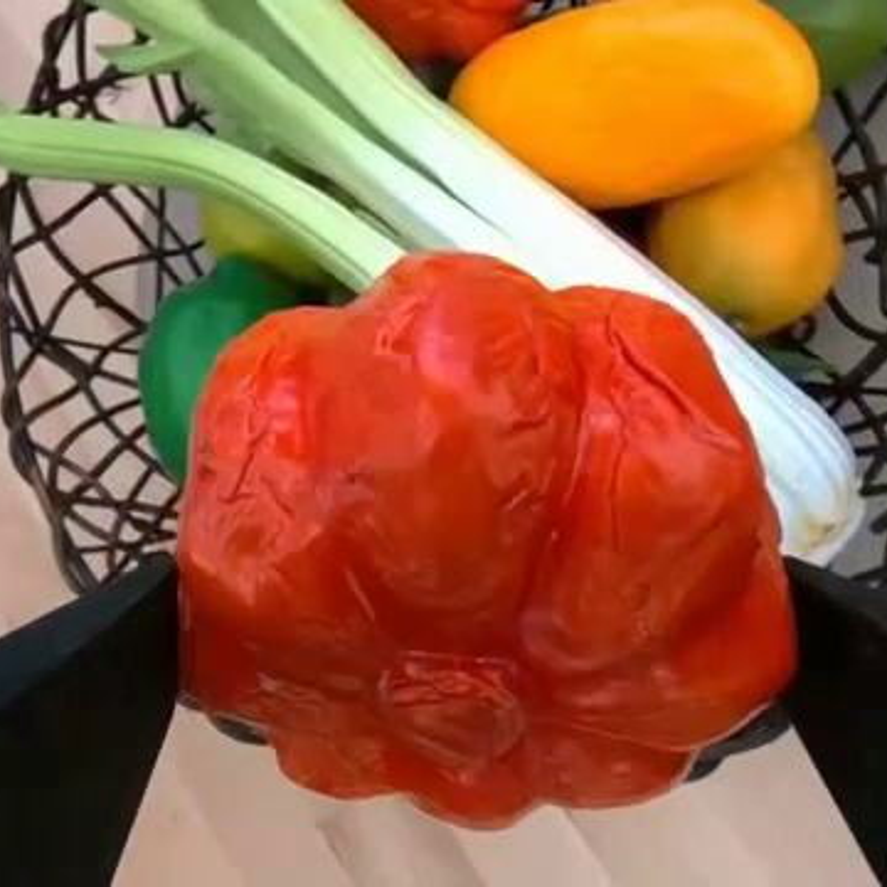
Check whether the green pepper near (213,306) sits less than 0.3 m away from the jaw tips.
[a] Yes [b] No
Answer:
a
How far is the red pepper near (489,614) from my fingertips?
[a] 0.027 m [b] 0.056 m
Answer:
a
